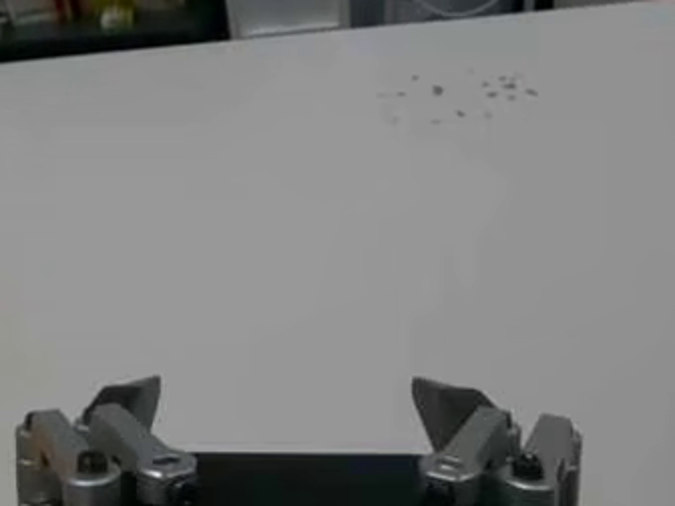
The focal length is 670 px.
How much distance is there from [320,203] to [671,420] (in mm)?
218

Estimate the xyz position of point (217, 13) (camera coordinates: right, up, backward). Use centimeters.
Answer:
(-32.2, 64.3, -174.3)

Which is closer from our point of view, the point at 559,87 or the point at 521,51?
the point at 559,87

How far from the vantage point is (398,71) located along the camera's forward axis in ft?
1.849

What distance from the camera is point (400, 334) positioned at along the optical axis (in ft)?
1.074

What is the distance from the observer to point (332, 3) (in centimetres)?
156.4

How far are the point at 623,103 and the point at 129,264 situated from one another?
14.31 inches

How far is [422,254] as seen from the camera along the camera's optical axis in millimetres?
375

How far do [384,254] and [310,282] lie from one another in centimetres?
4.6

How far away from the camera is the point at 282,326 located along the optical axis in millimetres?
335

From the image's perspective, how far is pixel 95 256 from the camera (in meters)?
0.386

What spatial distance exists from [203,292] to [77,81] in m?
0.346

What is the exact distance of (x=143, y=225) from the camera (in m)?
0.408

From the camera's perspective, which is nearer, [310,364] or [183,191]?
[310,364]

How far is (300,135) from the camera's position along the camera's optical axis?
0.486 metres

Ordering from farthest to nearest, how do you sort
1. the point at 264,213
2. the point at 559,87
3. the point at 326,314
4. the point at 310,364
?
1. the point at 559,87
2. the point at 264,213
3. the point at 326,314
4. the point at 310,364

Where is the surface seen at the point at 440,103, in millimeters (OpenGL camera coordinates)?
(76, 113, -513)

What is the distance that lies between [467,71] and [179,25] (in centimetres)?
130.0

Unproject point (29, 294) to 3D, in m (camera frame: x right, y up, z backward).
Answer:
(-0.175, -0.023, -0.360)

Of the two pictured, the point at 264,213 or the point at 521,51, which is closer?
the point at 264,213

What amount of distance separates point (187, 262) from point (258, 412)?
11.8 cm

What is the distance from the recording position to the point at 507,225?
392 millimetres

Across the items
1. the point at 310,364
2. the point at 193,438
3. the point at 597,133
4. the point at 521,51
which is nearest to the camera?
the point at 193,438
